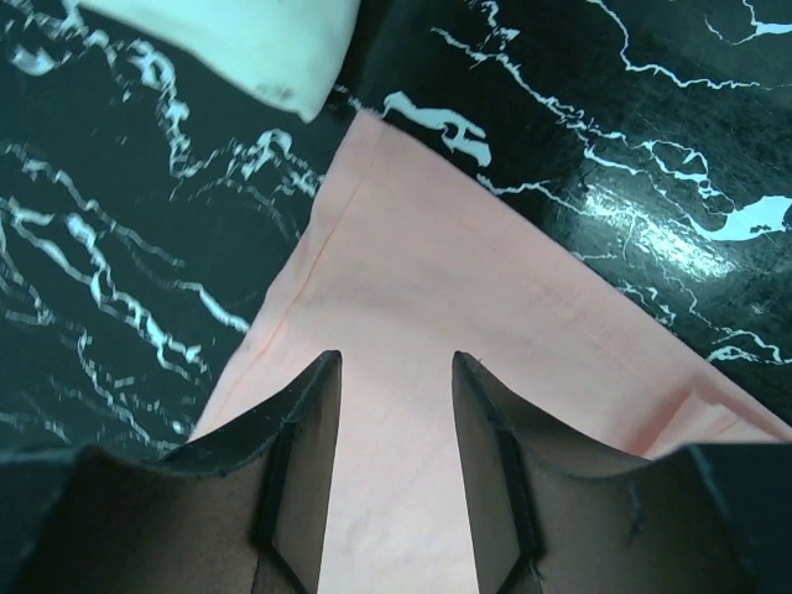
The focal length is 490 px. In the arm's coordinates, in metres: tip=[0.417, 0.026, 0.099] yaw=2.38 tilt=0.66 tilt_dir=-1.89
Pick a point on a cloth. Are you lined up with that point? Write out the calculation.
Cloth: pixel (411, 271)
Going straight down, the gripper lands at: (454, 296)
Error right in the picture ≈ -0.021 m
Error up in the picture ≈ 0.010 m
Picture right, in the arm's axes = (cos(yaw), sin(yaw)) = (cos(2.38), sin(2.38)) = (-0.724, 0.690)
Picture up, in the arm's axes = (-sin(yaw), cos(yaw)) = (-0.690, -0.724)
Move = error right * picture right + error up * picture up = -0.021 * (-0.724, 0.690) + 0.010 * (-0.690, -0.724) = (0.008, -0.022) m
New position = tip + move = (0.417, 0.026) + (0.008, -0.022) = (0.425, 0.004) m
Length of the move = sqrt(0.008^2 + (-0.022)^2) = 0.023 m
Lined up (within 0.02 m)? 0.023 >= 0.02, so no
